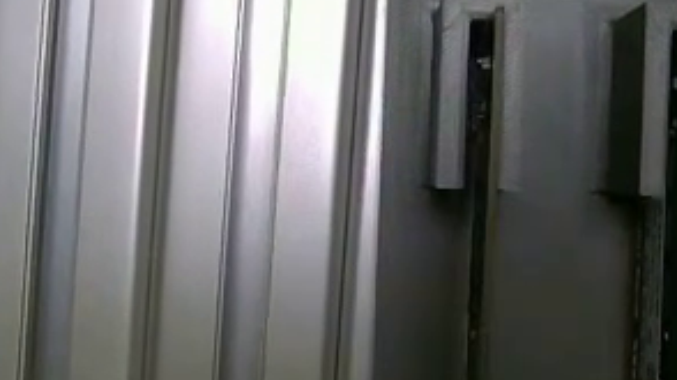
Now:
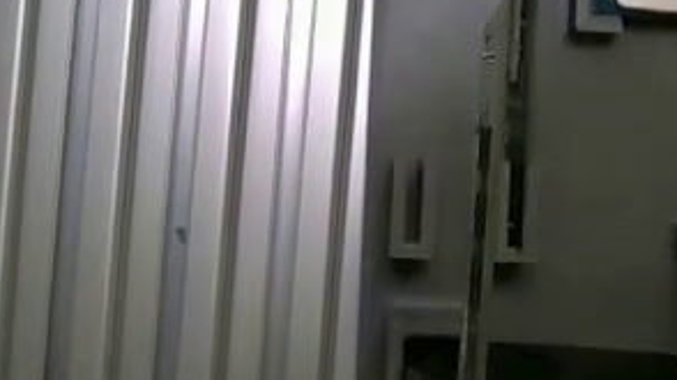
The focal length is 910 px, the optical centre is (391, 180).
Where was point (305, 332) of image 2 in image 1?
out of view
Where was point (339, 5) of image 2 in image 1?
[311, 266]
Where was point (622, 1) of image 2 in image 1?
out of view
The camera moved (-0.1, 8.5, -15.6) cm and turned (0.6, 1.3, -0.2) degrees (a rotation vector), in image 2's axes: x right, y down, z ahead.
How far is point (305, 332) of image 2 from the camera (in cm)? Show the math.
Match in image 1: out of view, so can't triangulate
Estimated depth ≈ 33.8 cm
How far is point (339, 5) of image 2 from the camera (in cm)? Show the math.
Match in image 1: (311, 266)
Lens distortion: small
Without the rotation = (311, 266) rotated by (-0.6, -1.3, 0.2) degrees = (290, 276)
Parallax in y = 276 − 5 = 271 px
Pixels from centre = 276 − 180 = 96 px
Depth = (focal length × move down − pixels from centre × move ahead) ÷ parallax = (910 × 8.5 − 96 × (-15.6)) ÷ 271 = (7735 − (-1497.6)) ÷ 271 = 9232.6 ÷ 271 = 34.1 cm
